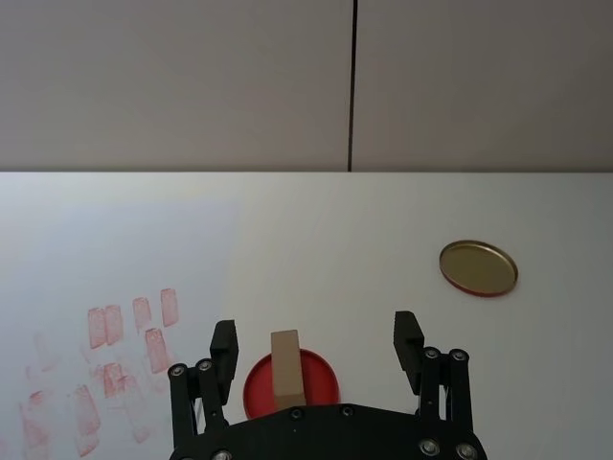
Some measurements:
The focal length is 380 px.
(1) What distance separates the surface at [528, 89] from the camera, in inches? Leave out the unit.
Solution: 15.5
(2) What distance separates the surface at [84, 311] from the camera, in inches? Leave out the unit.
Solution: 12.7
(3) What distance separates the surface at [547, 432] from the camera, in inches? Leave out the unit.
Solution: 9.3
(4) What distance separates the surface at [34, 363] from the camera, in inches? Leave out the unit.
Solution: 11.3
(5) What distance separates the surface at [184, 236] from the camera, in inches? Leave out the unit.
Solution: 15.5
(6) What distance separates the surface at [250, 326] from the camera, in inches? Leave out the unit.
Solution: 12.1
